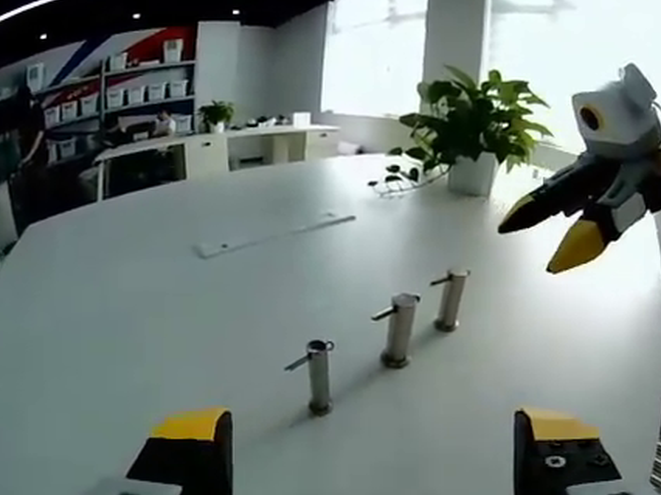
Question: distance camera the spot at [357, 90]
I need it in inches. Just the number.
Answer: 147.8

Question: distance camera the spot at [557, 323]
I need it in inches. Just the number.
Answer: 12.5

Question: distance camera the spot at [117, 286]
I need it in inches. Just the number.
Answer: 15.2

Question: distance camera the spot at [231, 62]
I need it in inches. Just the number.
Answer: 190.7

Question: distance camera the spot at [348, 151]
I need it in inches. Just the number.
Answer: 153.4

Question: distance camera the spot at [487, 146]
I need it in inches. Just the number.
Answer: 27.9

